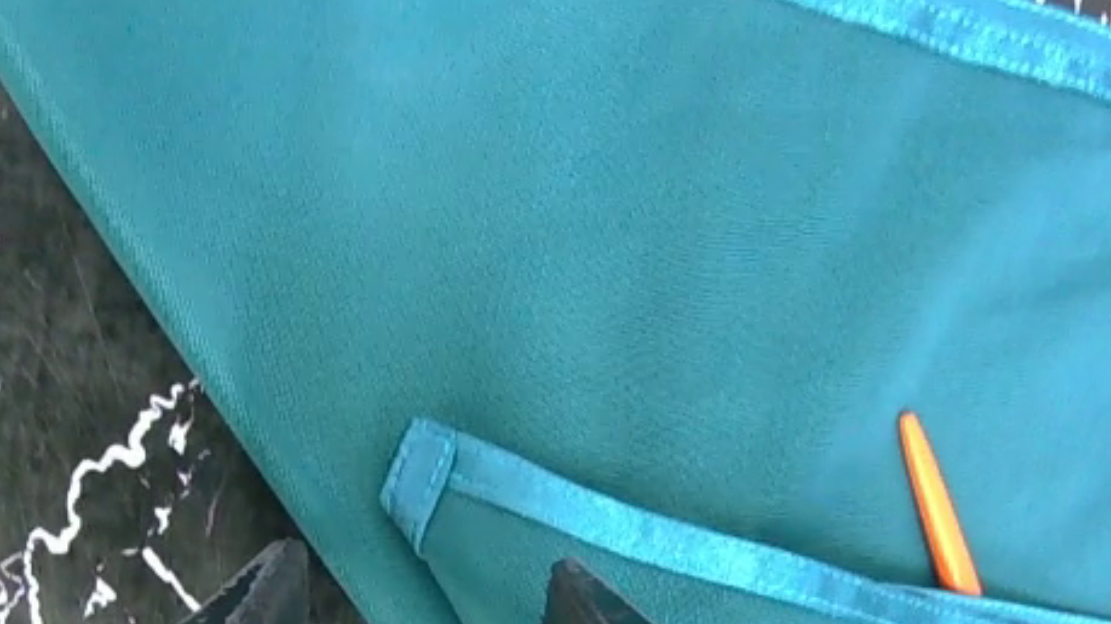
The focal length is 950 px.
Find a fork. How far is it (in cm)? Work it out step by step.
Location: (935, 501)
Edges: (900, 416), (963, 594)
Apparent size = sqrt((963 - 900)^2 + (594 - 416)^2) = 189 px
Physical size: about 4.1 cm
Depth = focal length * physical size / apparent size = 950 * 4.1 / 189 = 20.6 cm
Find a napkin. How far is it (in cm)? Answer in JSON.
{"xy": [611, 175], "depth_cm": 17.2}
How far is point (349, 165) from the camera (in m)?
0.158
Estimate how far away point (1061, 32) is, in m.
0.195
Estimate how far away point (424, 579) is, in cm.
16.6
